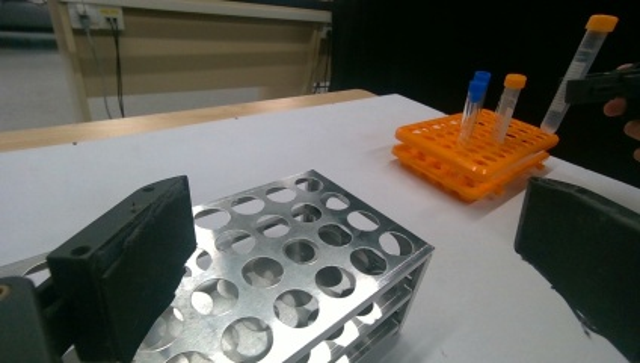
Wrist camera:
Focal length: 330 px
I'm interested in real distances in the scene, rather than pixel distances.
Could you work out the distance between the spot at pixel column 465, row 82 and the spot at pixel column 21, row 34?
152.1 in

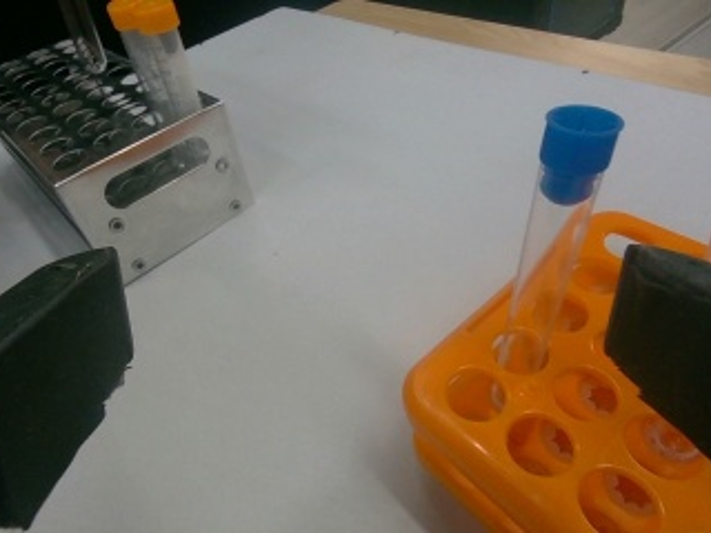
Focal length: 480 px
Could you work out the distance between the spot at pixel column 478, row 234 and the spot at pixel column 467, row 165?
2.6 in

